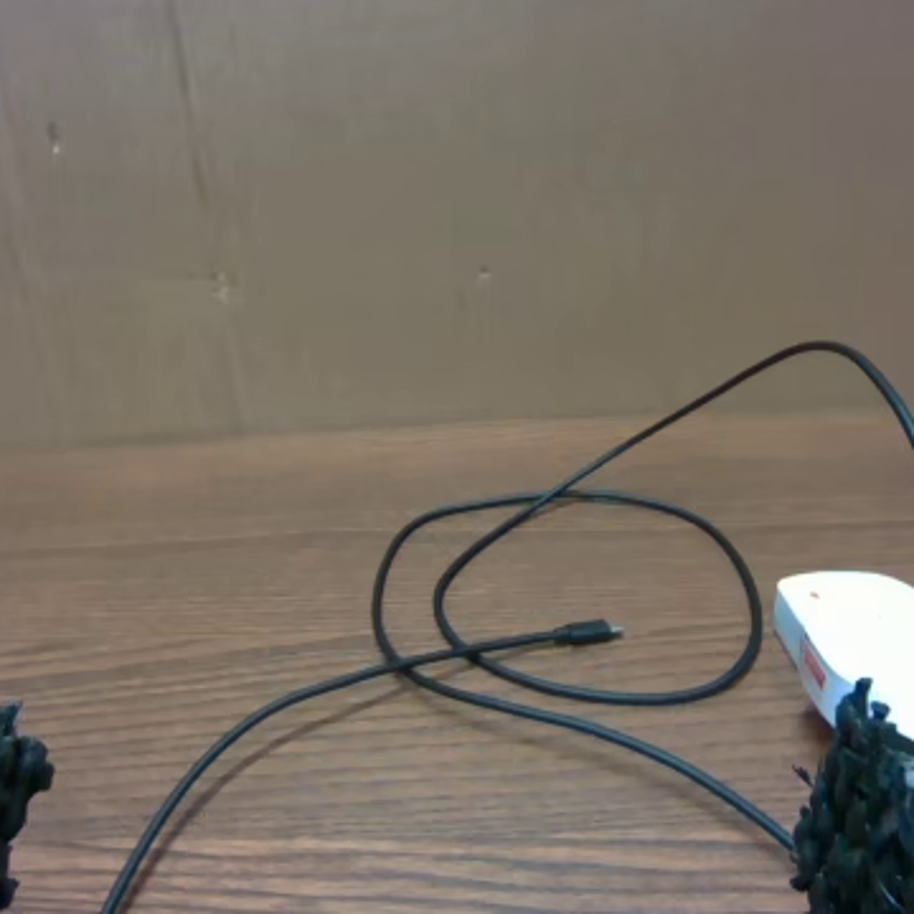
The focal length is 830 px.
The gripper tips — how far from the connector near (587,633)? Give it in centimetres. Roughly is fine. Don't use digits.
Thirty-one centimetres

